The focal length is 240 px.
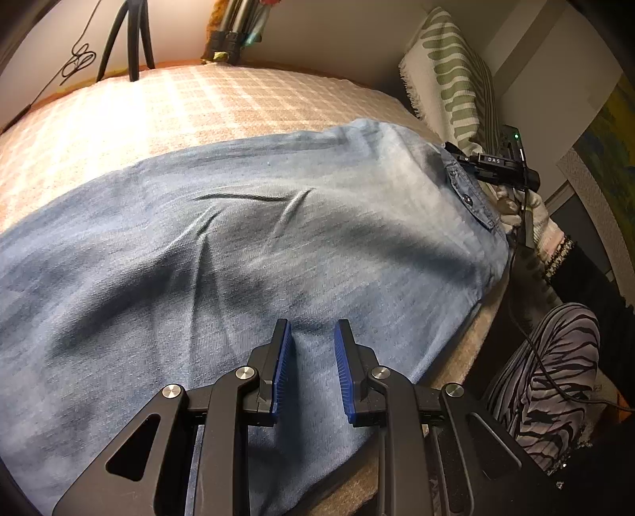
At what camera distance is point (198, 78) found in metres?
0.232

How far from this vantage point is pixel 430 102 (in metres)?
0.500

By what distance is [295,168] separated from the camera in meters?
0.178

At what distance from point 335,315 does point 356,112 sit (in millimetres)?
343

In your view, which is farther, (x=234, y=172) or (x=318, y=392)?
(x=234, y=172)

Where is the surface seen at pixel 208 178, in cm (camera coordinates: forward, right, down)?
(13.9, -6.7, -5.5)

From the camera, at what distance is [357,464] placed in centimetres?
9.6

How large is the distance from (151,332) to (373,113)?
0.450 m

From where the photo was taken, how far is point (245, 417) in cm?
6.3

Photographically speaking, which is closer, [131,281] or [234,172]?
[131,281]

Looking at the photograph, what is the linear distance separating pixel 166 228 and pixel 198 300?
41 mm

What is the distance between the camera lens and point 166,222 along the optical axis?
0.109 m

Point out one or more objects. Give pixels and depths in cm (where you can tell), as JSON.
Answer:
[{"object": "checked bed cover", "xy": [191, 103]}, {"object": "pants", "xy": [238, 254], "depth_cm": 12.0}]

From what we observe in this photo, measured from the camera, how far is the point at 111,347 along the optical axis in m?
0.074

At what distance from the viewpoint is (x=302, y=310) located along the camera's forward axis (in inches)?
4.88

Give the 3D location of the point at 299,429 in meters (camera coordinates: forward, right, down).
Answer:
(0.093, -0.007, 0.075)

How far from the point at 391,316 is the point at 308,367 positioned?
0.064 metres

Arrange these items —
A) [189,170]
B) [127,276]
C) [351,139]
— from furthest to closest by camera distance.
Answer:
1. [351,139]
2. [189,170]
3. [127,276]
